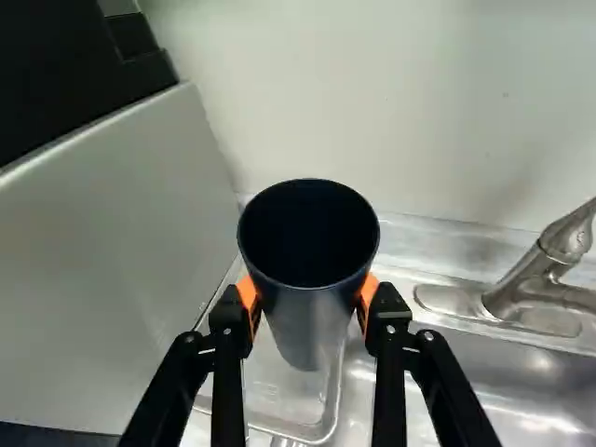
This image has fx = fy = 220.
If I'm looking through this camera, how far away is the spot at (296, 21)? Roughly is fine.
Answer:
The spot at (296, 21) sits about 26 cm away.
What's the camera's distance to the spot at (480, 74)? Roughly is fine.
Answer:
Maybe 25 cm.
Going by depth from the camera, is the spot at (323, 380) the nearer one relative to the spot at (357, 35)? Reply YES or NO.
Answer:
NO
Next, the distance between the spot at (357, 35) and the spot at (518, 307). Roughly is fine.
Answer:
About 44 cm apart.
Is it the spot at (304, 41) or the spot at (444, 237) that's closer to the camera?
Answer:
It looks like the spot at (304, 41) is nearer.
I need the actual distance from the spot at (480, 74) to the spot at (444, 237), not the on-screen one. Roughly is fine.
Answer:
approx 25 cm
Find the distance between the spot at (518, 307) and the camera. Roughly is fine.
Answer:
It's roughly 33 cm from the lens.
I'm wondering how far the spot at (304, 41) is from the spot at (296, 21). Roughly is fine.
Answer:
Best guess: 2 cm.
